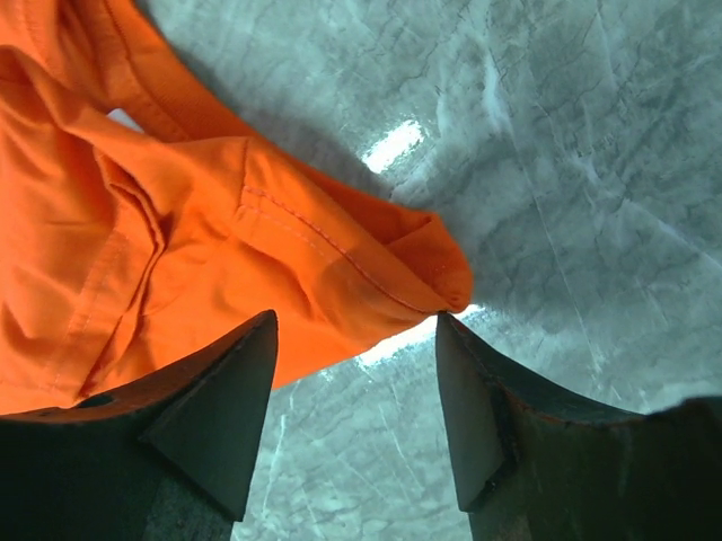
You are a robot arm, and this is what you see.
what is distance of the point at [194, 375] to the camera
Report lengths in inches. 3.6 inches
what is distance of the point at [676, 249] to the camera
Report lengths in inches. 5.0 inches
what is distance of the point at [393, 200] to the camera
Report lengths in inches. 6.0 inches
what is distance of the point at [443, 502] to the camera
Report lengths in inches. 8.0 inches
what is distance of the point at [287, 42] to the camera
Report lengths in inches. 5.7 inches
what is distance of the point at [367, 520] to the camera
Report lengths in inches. 9.0 inches
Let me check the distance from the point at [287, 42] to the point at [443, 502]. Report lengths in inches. 7.9 inches
